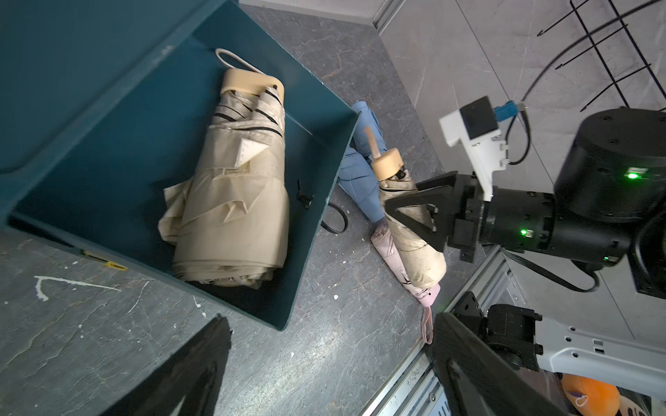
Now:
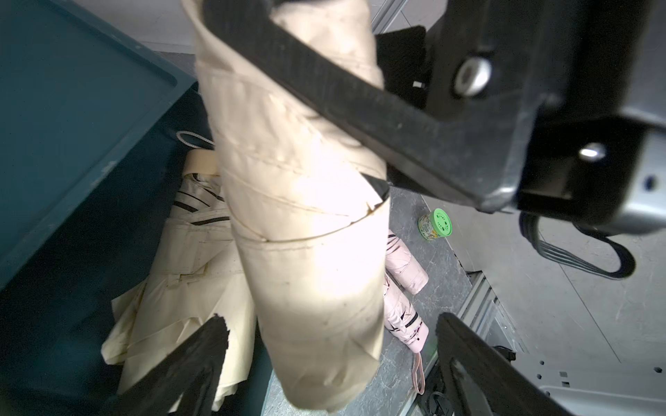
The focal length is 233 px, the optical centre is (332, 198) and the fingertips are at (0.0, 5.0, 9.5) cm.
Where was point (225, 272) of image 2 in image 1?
[263, 173]
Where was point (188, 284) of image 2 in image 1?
[232, 177]
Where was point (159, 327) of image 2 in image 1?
[208, 208]
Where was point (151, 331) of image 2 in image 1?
[201, 212]
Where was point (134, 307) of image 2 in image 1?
[184, 197]
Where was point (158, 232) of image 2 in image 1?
[198, 137]
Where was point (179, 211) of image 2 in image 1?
[220, 120]
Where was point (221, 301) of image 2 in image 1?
[261, 195]
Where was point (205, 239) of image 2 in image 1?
[246, 142]
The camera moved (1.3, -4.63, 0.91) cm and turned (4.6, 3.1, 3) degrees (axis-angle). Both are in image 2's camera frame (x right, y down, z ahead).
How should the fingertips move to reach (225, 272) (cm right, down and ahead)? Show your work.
Same point in image 1: (263, 173)
Lens distortion: small, but non-square pixels can throw off triangulation
Depth by eye ≈ 15.2 cm
Right of the camera ≈ -7.0 cm
Down from the camera ≈ 4.5 cm
From the fingertips = (right, down, depth) - fingertips = (-7.0, 4.5, 15.2) - (0.0, 5.0, 9.5) = (-7.0, -0.5, 5.7) cm
Between the fingers? no
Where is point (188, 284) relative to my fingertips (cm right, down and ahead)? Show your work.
Same point in image 1: (232, 177)
Lens distortion: small, but non-square pixels can throw off triangulation
Depth by eye ≈ 14.2 cm
Right of the camera ≈ -8.7 cm
Down from the camera ≈ 4.9 cm
From the fingertips = (right, down, depth) - fingertips = (-8.7, 4.9, 14.2) - (0.0, 5.0, 9.5) = (-8.7, -0.1, 4.7) cm
Between the fingers? no
